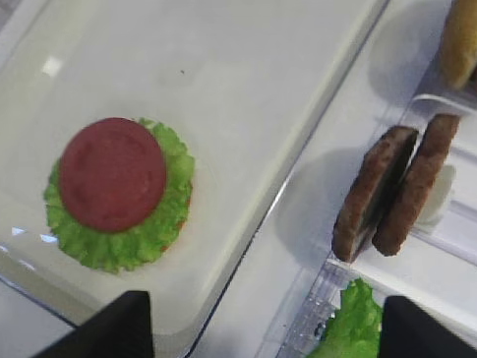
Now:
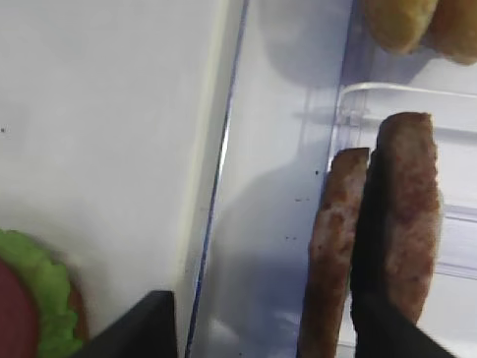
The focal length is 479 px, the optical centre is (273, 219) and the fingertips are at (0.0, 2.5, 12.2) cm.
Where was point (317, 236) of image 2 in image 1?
[372, 150]
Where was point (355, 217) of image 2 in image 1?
[396, 147]
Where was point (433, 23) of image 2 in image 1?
out of view
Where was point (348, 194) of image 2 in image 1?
[397, 135]
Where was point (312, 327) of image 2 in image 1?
[349, 202]
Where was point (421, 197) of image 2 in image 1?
[439, 146]
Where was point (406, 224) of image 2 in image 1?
[426, 156]
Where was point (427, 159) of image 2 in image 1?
[449, 131]
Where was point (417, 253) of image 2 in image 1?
[427, 173]
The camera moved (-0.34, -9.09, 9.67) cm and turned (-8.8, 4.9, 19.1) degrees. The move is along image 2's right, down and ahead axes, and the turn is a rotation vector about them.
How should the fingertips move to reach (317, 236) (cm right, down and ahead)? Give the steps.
Same point in image 1: (372, 150)
Lens distortion: small
Corrected for the turn = (372, 150) rotated by (8.8, -4.9, -19.1) degrees = (293, 52)
Disparity in y = 52 - 236 = -184 px
Pixels from centre = 52 - 219 = -167 px
Depth = (focal length * move down - pixels from centre * move ahead) / disparity = (479 * (-9.09) - (-167) * 9.67) / (-184) = (-4354.11 - (-1614.89)) / (-184) = -2739.22 / (-184) = 14.9 cm
Right of the camera = (x - centre x) * depth / focal length = (317 - 273) * 14.9 / 479 = 1.4 cm
Down from the camera = (y - centre y) * depth / focal length = (236 - 219) * 14.9 / 479 = 0.5 cm
Offset = (right, down, depth) - fingertips = (1.4, 0.5, 14.9) - (0.0, 2.5, 12.2) = (1.4, -2.0, 2.7) cm
Between the fingers? no
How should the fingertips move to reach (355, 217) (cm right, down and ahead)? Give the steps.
Same point in image 1: (396, 147)
Lens distortion: small
Corrected for the turn = (396, 147) rotated by (8.8, -4.9, -19.1) degrees = (315, 41)
Disparity in y = 41 - 217 = -176 px
Pixels from centre = 41 - 219 = -178 px
Depth = (focal length * move down - pixels from centre * move ahead) / disparity = (479 * (-9.09) - (-178) * 9.67) / (-176) = (-4354.11 - (-1721.26)) / (-176) = -2632.85 / (-176) = 15.0 cm
Right of the camera = (x - centre x) * depth / focal length = (355 - 273) * 15.0 / 479 = 2.6 cm
Down from the camera = (y - centre y) * depth / focal length = (217 - 219) * 15.0 / 479 = -0.1 cm
Offset = (right, down, depth) - fingertips = (2.6, -0.1, 15.0) - (0.0, 2.5, 12.2) = (2.6, -2.6, 2.8) cm
Between the fingers? no
